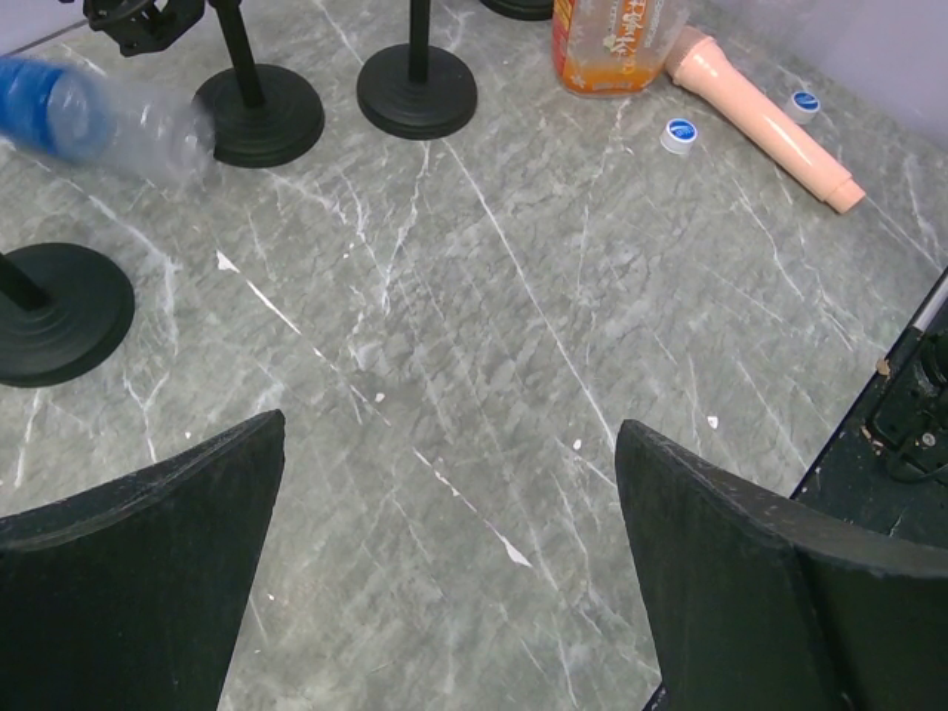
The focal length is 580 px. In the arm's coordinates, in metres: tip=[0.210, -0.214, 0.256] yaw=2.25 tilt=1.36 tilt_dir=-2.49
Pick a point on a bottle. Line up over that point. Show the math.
Bottle: pixel (80, 117)
Going straight down, the gripper lands at: (418, 562)
Error right in the picture ≈ -0.255 m
Error up in the picture ≈ 0.278 m
Picture right, in the arm's axes = (cos(yaw), sin(yaw)) = (cos(2.25), sin(2.25)) = (-0.628, 0.778)
Picture up, in the arm's axes = (-sin(yaw), cos(yaw)) = (-0.778, -0.628)
Move = error right × picture right + error up × picture up = -0.255 × (-0.628, 0.778) + 0.278 × (-0.778, -0.628) = (-0.056, -0.373) m
Goal = tip + move = (0.210, -0.214) + (-0.056, -0.373) = (0.154, -0.587) m
Length of the move = √((-0.056)² + (-0.373)²) = 0.377 m
Lined up before moving (within 0.02 m)? 0.377 ≥ 0.02, so no
